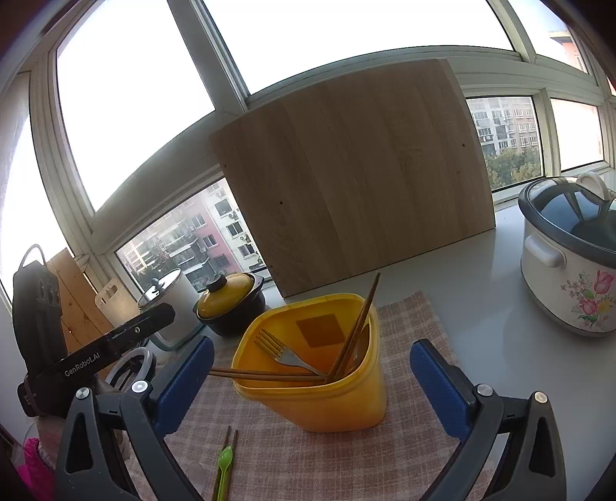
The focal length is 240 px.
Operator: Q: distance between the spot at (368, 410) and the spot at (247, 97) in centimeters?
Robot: 62.6 cm.
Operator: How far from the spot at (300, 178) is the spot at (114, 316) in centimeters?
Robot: 77.9 cm.
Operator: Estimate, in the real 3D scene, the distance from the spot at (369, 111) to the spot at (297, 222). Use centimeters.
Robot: 27.2 cm.
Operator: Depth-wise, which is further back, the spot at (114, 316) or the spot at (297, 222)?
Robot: The spot at (114, 316).
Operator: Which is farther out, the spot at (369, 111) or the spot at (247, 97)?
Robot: The spot at (247, 97).
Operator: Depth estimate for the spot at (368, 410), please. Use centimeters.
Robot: 20.2 cm.
